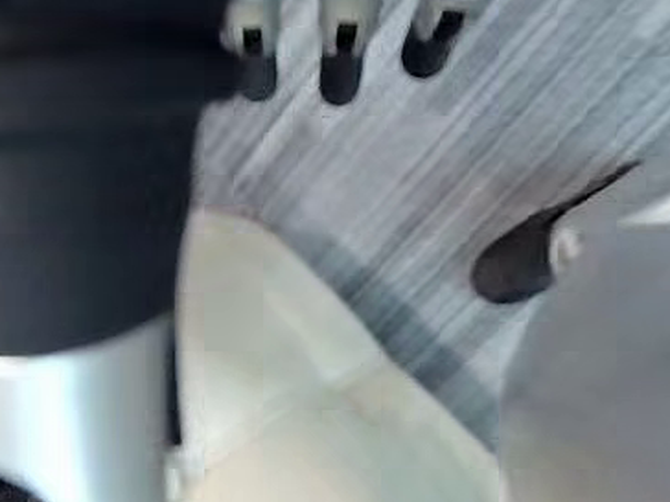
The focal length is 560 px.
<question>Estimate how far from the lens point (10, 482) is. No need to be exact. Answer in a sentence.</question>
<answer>Along the camera's viewing axis, point (10, 482) is 67 mm out.</answer>
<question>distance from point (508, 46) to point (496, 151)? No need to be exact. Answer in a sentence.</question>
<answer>Point (496, 151) lies at a distance from point (508, 46) of about 112 mm.</answer>
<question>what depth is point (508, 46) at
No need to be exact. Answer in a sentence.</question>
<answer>From the viewpoint of this photo, point (508, 46) is 615 mm away.</answer>
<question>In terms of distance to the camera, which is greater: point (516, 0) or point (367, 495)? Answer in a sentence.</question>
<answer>Comparing point (516, 0) with point (367, 495), the object at greater depth is point (516, 0).</answer>
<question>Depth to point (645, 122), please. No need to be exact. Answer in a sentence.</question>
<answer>The distance from the camera to point (645, 122) comes out to 583 mm.</answer>
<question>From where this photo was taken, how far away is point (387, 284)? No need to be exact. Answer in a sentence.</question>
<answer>In this image, the depth of point (387, 284) is roughly 660 mm.</answer>
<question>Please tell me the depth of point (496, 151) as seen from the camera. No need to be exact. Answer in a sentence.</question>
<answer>The estimated depth of point (496, 151) from the camera is 622 mm.</answer>
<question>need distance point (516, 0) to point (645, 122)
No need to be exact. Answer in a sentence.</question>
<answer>Point (516, 0) and point (645, 122) sit about 177 mm from each other.</answer>
